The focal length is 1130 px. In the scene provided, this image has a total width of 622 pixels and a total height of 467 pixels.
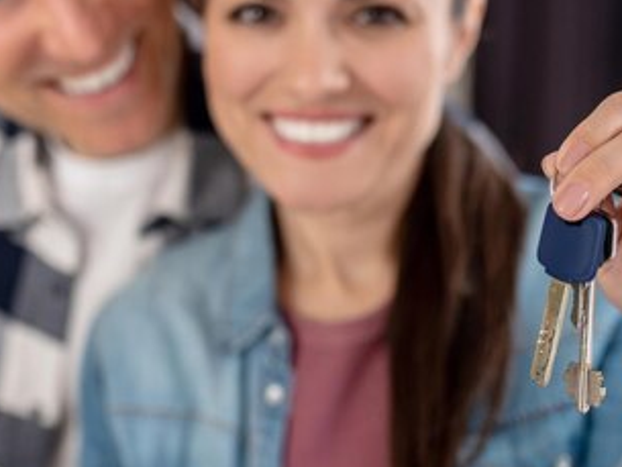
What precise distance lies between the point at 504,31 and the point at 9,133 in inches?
58.3

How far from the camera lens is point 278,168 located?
75 centimetres

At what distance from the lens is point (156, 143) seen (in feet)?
3.29

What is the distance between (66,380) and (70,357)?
0.02 meters

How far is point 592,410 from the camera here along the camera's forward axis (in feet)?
2.31

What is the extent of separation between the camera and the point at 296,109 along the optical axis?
28.4 inches

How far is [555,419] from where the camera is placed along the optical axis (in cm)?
72

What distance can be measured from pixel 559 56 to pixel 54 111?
1566 millimetres

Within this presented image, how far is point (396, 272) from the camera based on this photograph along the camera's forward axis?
829mm

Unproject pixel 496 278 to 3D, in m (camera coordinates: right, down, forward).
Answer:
(0.13, 0.03, 0.79)

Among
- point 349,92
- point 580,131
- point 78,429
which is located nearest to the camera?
point 580,131

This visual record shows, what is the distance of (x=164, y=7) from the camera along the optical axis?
37.4 inches

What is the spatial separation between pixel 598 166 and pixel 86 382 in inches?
20.5

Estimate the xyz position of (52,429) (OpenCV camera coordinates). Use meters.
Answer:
(-0.23, 0.17, 1.00)

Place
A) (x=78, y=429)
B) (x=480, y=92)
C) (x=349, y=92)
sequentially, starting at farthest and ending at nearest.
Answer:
(x=480, y=92), (x=78, y=429), (x=349, y=92)

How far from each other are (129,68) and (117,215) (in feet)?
0.50

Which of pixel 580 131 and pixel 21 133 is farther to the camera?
pixel 21 133

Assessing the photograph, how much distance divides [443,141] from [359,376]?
0.18 meters

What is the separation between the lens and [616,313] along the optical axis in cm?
70

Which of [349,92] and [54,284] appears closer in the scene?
[349,92]

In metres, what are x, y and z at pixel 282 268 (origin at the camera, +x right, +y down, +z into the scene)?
(-0.02, 0.03, 0.88)

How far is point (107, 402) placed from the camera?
841 millimetres
